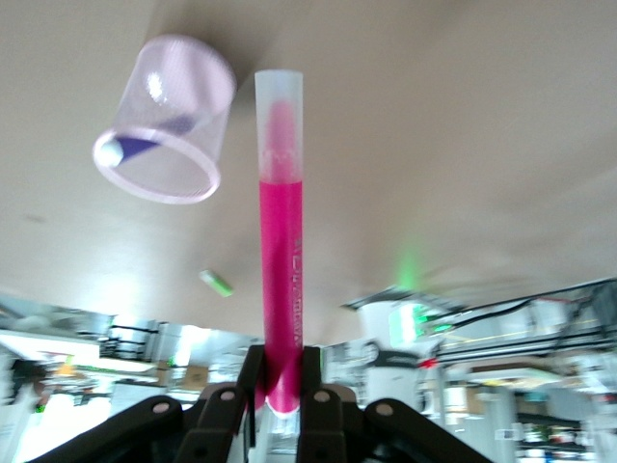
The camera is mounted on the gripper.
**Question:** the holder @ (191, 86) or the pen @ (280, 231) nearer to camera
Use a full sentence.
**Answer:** Between the holder @ (191, 86) and the pen @ (280, 231), the one closer to the camera is the pen.

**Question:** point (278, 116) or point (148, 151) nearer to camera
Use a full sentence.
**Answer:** Between point (278, 116) and point (148, 151), the one closer to the camera is point (278, 116).

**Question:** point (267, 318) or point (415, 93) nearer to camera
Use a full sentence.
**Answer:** Between point (267, 318) and point (415, 93), the one closer to the camera is point (267, 318).

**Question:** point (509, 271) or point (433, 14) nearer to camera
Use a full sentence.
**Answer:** Between point (509, 271) and point (433, 14), the one closer to the camera is point (433, 14).

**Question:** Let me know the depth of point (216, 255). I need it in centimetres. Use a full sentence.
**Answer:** The distance between the camera and point (216, 255) comes out to 68.6 cm.

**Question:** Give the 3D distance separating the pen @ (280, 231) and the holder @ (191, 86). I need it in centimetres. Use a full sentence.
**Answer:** The 3D distance between the pen @ (280, 231) and the holder @ (191, 86) comes to 19.8 cm.

